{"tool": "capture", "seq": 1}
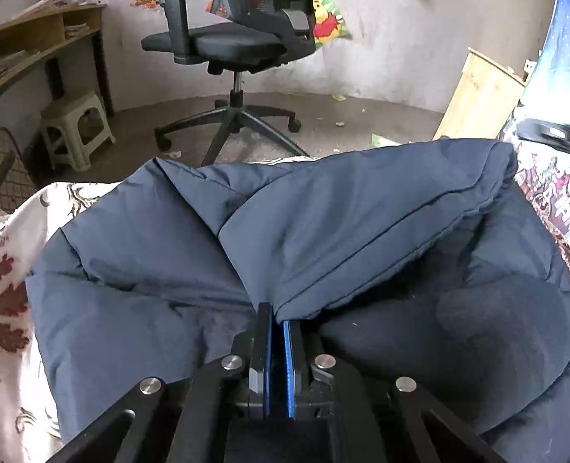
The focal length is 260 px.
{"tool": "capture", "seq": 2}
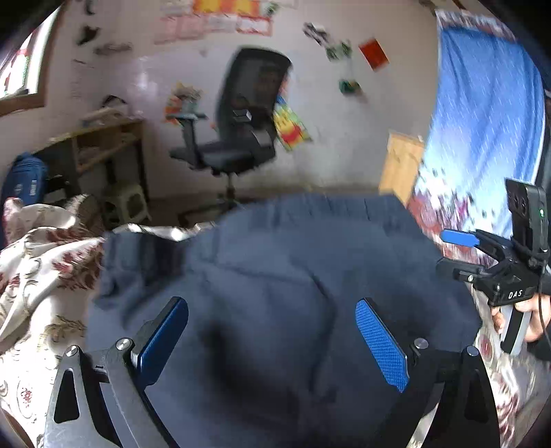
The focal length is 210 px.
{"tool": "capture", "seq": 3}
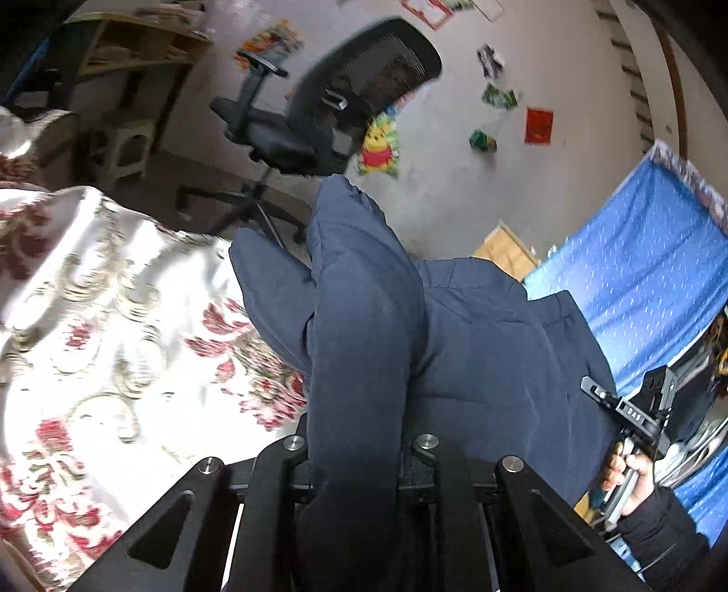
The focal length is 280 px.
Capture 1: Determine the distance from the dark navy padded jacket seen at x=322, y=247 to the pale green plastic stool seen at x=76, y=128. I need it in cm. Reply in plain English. Measured point to point, the dark navy padded jacket seen at x=322, y=247 and the pale green plastic stool seen at x=76, y=128 are 119.0 centimetres apart.
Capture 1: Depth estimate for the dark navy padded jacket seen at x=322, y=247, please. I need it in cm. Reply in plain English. The camera is separated from the dark navy padded jacket seen at x=322, y=247 by 12.1 centimetres.
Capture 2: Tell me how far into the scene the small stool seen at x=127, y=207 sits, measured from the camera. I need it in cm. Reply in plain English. The depth of the small stool seen at x=127, y=207 is 113.4 centimetres.
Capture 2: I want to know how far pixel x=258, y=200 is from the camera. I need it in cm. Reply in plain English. Along the camera's viewing axis, pixel x=258, y=200 is 145.1 centimetres out.
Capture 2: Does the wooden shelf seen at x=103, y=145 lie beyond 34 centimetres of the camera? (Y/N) Y
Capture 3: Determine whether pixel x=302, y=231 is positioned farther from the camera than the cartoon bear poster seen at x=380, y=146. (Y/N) N
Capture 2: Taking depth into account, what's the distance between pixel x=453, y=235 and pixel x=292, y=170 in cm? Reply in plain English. Measured in 3D, the distance from pixel x=453, y=235 to pixel x=292, y=170 is 187.4 centimetres.
